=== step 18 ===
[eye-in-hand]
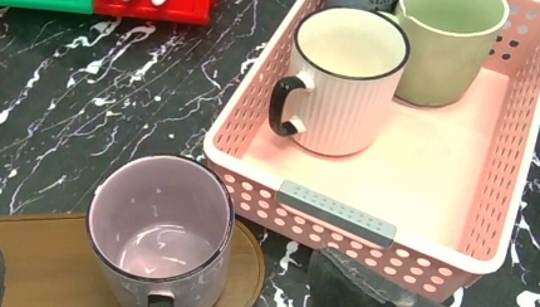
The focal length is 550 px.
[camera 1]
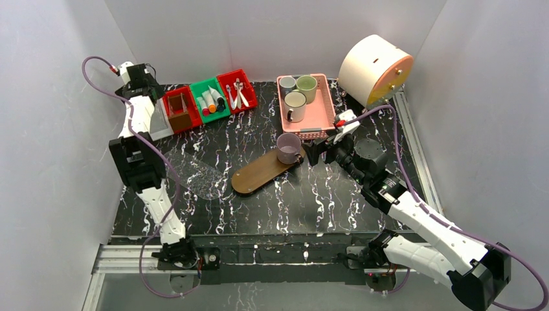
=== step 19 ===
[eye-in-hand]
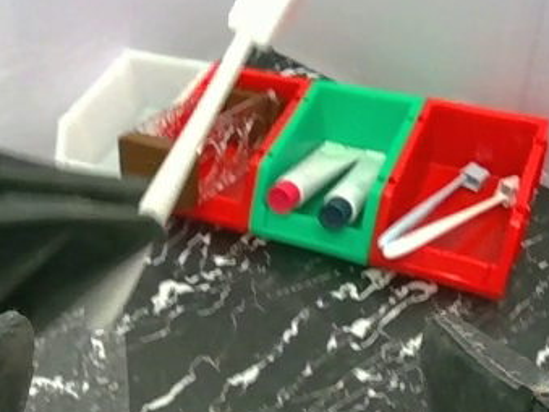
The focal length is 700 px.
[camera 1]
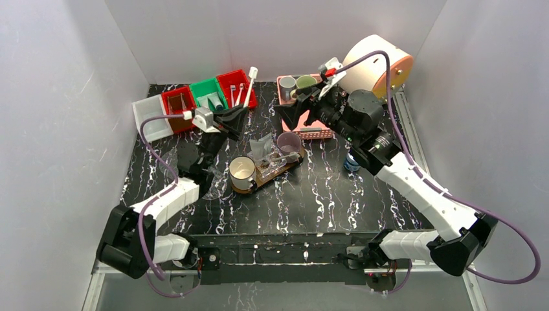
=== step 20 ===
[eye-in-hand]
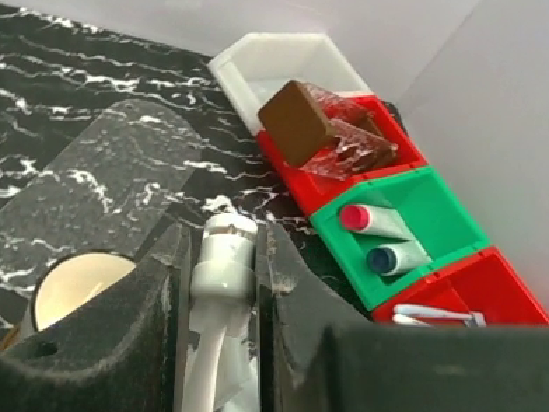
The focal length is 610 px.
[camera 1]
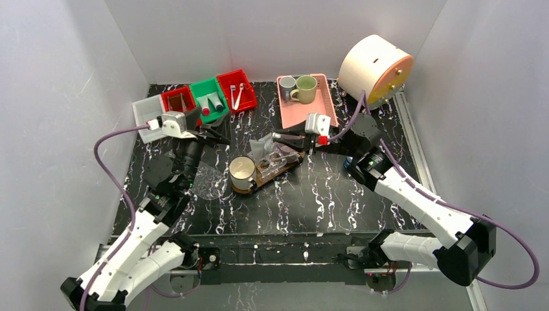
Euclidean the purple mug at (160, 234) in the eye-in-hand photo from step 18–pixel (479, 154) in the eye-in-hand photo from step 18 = 29.4 cm.
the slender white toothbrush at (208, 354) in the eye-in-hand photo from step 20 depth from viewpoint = 14.2 cm.
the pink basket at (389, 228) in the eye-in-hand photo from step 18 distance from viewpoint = 36.4 cm.
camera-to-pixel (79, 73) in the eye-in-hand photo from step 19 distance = 81.5 cm.
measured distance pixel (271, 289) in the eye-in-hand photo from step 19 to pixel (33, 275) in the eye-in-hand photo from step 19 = 40.7 cm.
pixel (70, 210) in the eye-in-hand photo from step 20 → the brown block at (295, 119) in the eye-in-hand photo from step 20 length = 24.3 cm.
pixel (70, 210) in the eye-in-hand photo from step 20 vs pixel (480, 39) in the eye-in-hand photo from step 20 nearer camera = Pixel (70, 210) in the eye-in-hand photo from step 20.
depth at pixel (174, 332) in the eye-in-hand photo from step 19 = 64.3 cm.
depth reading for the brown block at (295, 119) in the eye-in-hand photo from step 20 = 63.4 cm.
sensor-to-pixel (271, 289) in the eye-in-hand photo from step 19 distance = 66.5 cm.
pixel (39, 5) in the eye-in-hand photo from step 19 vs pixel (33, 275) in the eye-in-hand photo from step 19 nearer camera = Pixel (33, 275) in the eye-in-hand photo from step 19.
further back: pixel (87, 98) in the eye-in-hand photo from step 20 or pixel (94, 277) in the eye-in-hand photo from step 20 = Pixel (87, 98) in the eye-in-hand photo from step 20.
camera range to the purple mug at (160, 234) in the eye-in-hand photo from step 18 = 39.6 cm.
